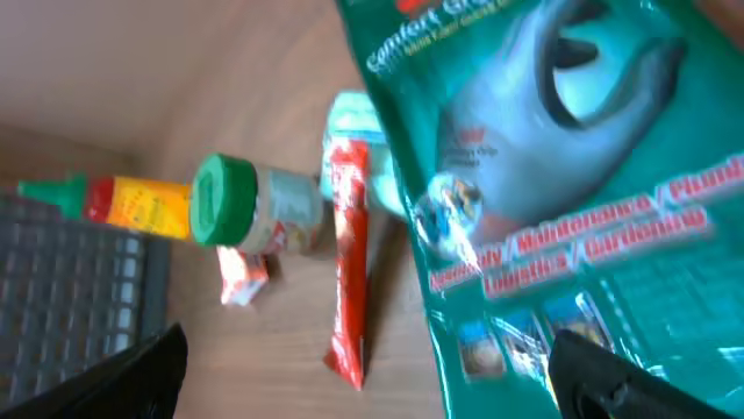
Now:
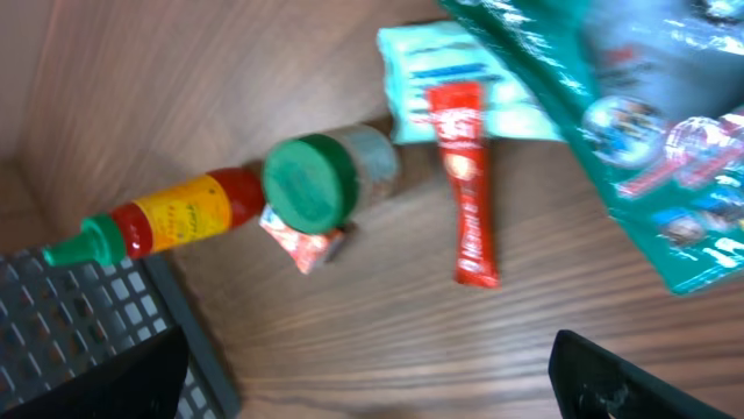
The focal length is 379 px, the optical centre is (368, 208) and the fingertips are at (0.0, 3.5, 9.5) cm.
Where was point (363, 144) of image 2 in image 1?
[281, 184]
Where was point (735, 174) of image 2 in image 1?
[541, 297]
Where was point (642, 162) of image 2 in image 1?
[456, 253]
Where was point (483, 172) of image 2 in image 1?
[356, 239]
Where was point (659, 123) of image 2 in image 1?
[481, 212]
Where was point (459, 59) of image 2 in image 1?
[371, 125]
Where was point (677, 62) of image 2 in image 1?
[517, 152]
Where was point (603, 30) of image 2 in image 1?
[465, 110]
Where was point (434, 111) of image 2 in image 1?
[334, 164]
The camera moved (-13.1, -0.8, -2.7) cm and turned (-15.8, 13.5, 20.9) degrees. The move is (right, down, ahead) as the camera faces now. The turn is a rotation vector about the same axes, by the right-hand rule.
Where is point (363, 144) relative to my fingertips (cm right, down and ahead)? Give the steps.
In image 1: (281, 184)
Lens distortion: small
With the camera's turn undone = (281, 184) rotated by (15.8, -13.5, -20.9) degrees = (150, 125)
Shift in x = 150 - 363 = -213 px
Pixels from centre = 150 - 368 = -218 px
Depth = (focal length * move right - pixels from centre * move ahead) / shift = (379 * (-13.1) - (-218) * (-2.7)) / (-213) = (-4964.9 - 588.6) / (-213) = -5553.5 / (-213) = 26.1 cm
Right of the camera = (x - centre x) * depth / focal length = (363 - 368) * 26.1 / 379 = -0.3 cm
Down from the camera = (y - centre y) * depth / focal length = (144 - 208) * 26.1 / 379 = -4.4 cm
From the fingertips = (right, down, depth) - fingertips = (-0.3, -4.4, 26.1) - (0.0, 3.5, 9.5) = (-0.3, -7.9, 16.6) cm
If I closed now, would that point be between the fingertips? no
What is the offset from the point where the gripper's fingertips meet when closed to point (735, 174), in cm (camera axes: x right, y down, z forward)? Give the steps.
In image 1: (541, 297)
Lens distortion: small
With the camera's turn undone = (541, 297) rotated by (15.8, -13.5, -20.9) degrees = (443, 144)
Shift in x = 443 - 735 = -292 px
Pixels from centre = 443 - 368 = 75 px
Depth = (focal length * move right - pixels from centre * move ahead) / shift = (379 * (-13.1) - 75 * (-2.7)) / (-292) = (-4964.9 - (-202.5)) / (-292) = -4762.4 / (-292) = 16.3 cm
Right of the camera: about 16.0 cm
Down from the camera: about -1.5 cm
From the fingertips = (right, down, depth) - fingertips = (16.0, -1.5, 16.3) - (0.0, 3.5, 9.5) = (16.0, -5.0, 6.8) cm
If I closed now, would that point be between the fingertips? no
